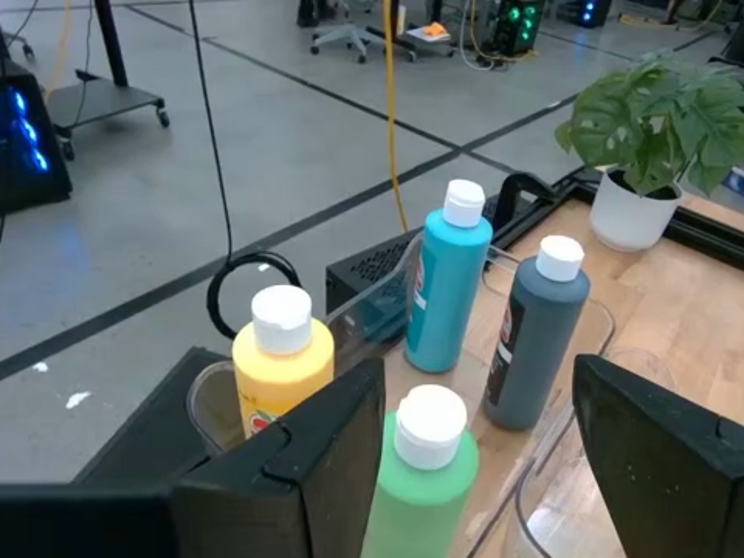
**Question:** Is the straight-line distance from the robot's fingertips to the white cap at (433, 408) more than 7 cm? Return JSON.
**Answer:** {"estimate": true}

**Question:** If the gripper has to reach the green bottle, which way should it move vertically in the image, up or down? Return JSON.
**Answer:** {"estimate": "down"}

